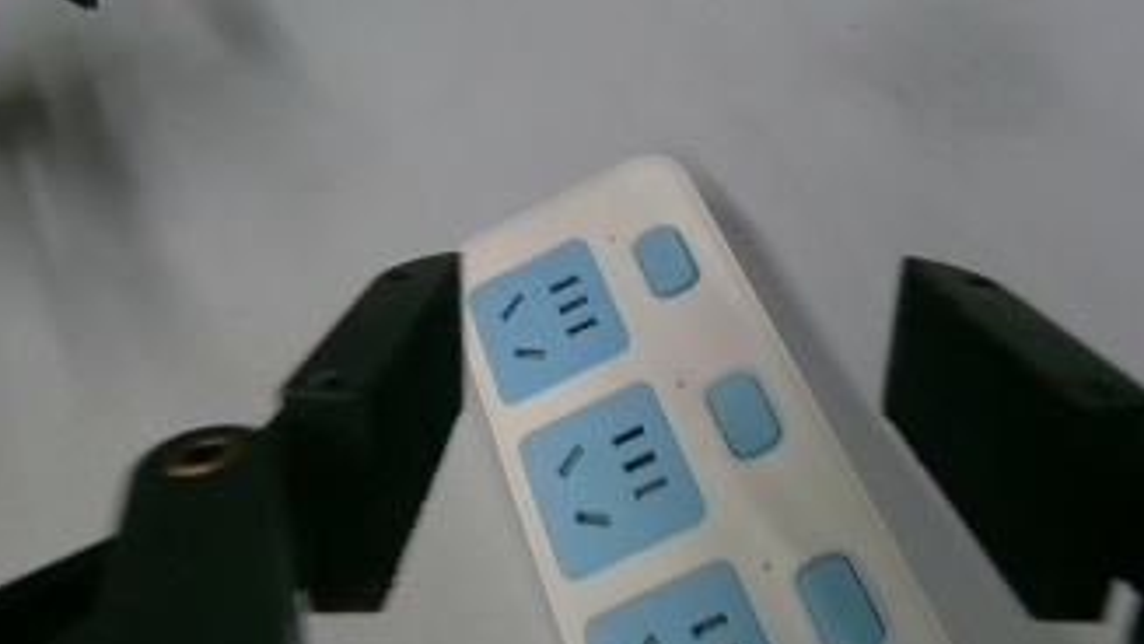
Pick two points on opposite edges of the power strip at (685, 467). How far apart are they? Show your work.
True span ≈ 6.9 cm
Edge pixels: (534, 552), (809, 399)
Span in the image = √((809 − 534)² + (552 − 399)²) = 315 px
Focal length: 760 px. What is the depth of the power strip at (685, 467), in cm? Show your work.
Depth = focal length × true span / span in the image = 760 × 6.9 / 315 = 16.6 cm
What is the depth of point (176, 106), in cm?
30.5
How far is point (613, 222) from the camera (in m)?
0.20
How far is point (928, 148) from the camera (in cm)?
21.3
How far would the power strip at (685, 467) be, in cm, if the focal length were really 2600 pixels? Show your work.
Depth = focal length × true span / span in the image = 2600 × 6.9 / 315 = 57.0 cm
